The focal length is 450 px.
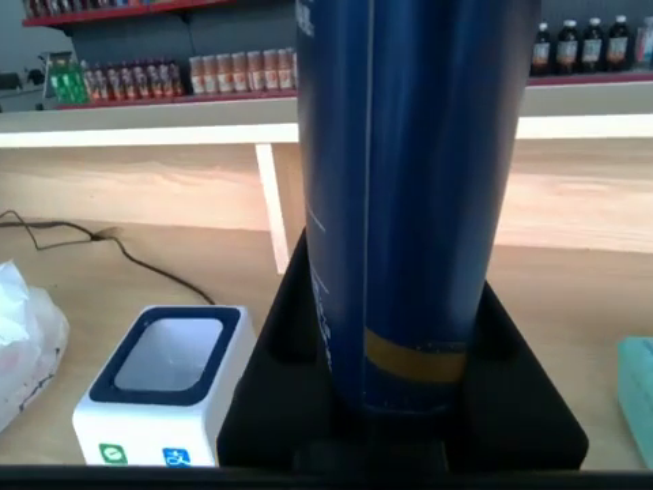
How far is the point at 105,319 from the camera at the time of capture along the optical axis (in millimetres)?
496

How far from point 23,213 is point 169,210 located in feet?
1.008

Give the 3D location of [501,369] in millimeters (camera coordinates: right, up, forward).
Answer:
(30, -22, 76)

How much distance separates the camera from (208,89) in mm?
2169

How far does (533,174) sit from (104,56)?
262.1cm

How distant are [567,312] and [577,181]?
0.152m

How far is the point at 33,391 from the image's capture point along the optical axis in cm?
39.2

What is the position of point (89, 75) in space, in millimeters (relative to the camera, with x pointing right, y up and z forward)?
(-1180, 845, 2246)

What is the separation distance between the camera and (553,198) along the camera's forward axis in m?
0.484

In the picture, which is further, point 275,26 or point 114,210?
point 275,26

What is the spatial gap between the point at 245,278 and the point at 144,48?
2280mm

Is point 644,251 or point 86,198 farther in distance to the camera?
point 86,198

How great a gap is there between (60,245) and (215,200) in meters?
0.239

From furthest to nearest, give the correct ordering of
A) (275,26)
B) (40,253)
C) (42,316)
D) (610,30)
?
(275,26) > (610,30) > (40,253) > (42,316)

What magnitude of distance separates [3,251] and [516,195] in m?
0.708

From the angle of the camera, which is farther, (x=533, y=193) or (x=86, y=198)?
(x=86, y=198)

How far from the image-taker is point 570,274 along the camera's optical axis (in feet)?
1.492

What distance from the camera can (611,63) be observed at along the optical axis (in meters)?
1.505

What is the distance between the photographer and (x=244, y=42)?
2186mm

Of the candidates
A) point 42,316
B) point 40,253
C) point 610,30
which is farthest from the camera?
point 610,30

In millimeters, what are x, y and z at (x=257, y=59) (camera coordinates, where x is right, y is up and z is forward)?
(-314, 854, 2047)

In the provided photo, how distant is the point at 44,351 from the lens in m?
0.412

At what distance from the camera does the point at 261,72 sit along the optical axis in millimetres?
2066
